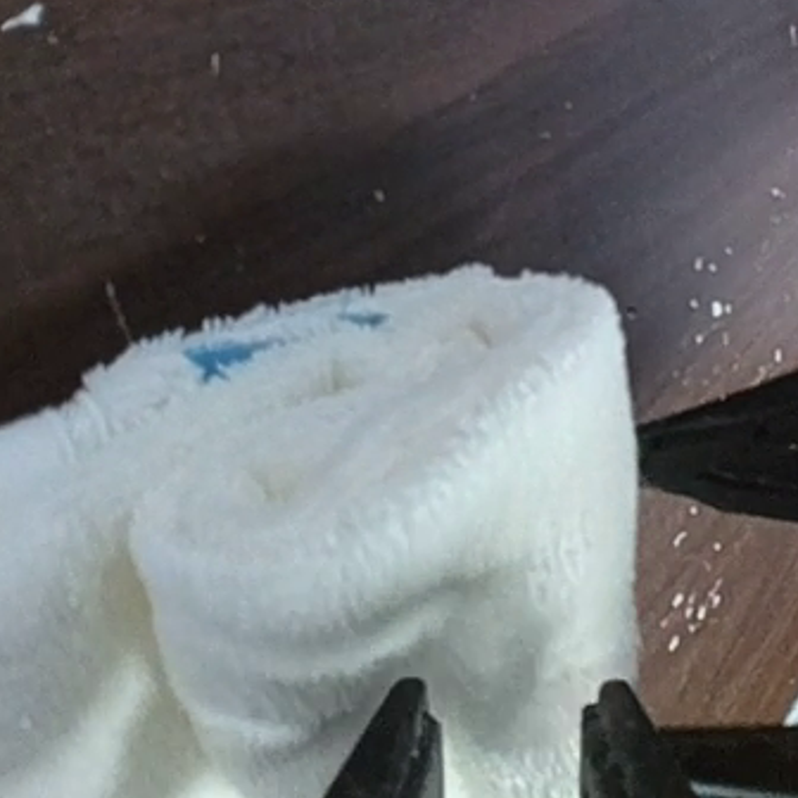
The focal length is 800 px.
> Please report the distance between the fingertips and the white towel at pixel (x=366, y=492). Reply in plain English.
Measured at the fingertips, my distance to the white towel at pixel (x=366, y=492) is 3.9 cm.
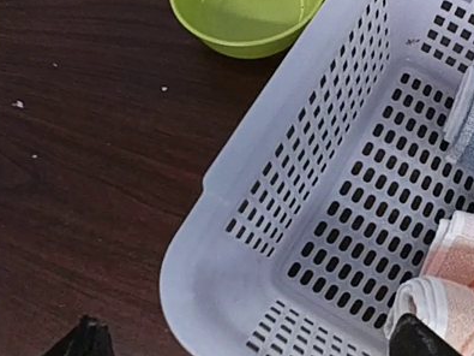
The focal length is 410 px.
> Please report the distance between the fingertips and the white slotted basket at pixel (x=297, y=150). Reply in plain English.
Measured at the fingertips, my distance to the white slotted basket at pixel (x=297, y=150) is 12.5 cm.
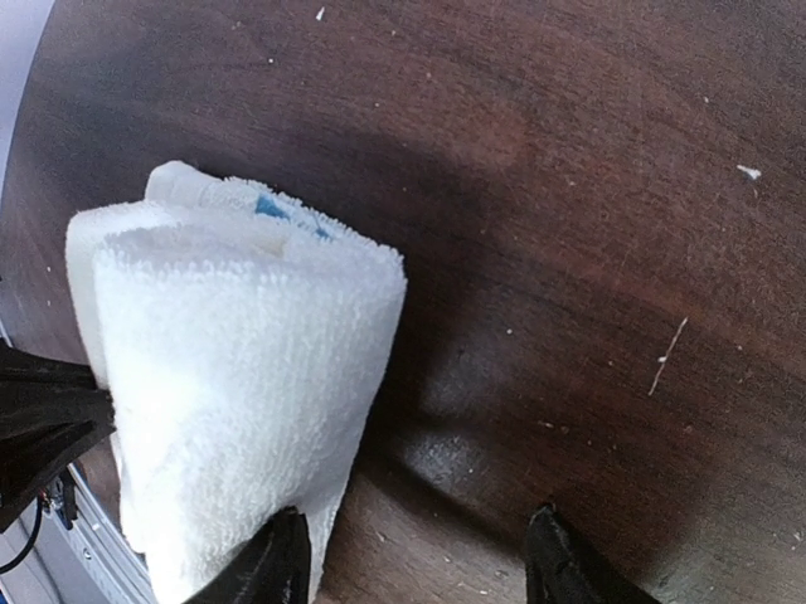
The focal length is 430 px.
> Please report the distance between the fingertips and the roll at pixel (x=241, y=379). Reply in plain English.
Measured at the fingertips, my distance to the roll at pixel (x=241, y=379) is 5.6 cm.
